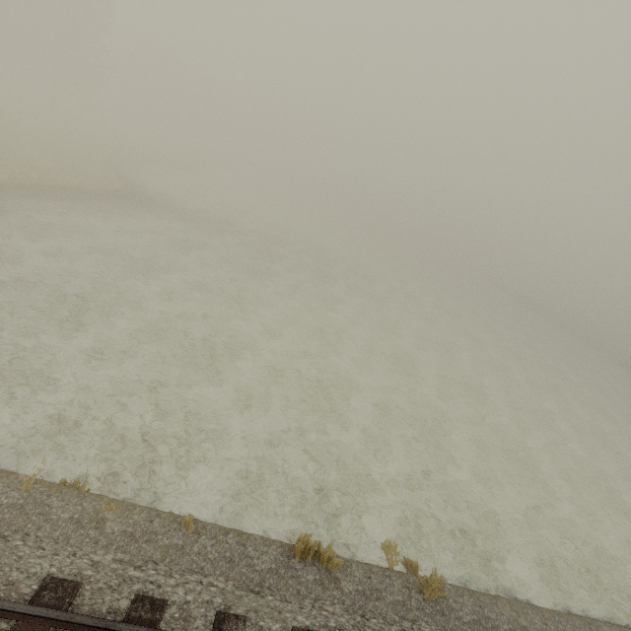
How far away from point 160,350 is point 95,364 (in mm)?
2197

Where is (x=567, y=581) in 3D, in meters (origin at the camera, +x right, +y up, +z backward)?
(8.57, -9.04, -10.73)

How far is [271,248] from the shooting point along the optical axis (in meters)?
27.8

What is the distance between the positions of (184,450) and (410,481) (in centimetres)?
810

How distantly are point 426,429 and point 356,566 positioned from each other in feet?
28.7

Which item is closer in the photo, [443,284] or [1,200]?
[1,200]

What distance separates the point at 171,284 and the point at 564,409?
28978 mm

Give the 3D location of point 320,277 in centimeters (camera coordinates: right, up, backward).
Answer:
(46, 323, -2686)

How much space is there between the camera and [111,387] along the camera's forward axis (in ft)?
32.7

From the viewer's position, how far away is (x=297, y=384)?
14.0 metres

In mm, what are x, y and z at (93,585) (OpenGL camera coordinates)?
(-3678, -4460, -5219)

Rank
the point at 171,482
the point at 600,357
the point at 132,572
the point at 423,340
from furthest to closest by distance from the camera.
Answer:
the point at 600,357 > the point at 423,340 > the point at 171,482 > the point at 132,572

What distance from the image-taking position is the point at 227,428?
10.5 metres

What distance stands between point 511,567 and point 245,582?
30.5ft

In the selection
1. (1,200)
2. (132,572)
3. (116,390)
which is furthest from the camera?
(1,200)

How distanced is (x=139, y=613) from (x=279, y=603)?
2.44 m

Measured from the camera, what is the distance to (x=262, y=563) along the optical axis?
6586 mm

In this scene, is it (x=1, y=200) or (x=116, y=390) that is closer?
(x=116, y=390)

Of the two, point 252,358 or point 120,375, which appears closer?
point 120,375

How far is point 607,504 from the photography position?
15.7 m

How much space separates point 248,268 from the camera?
22172mm

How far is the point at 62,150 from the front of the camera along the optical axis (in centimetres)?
2514
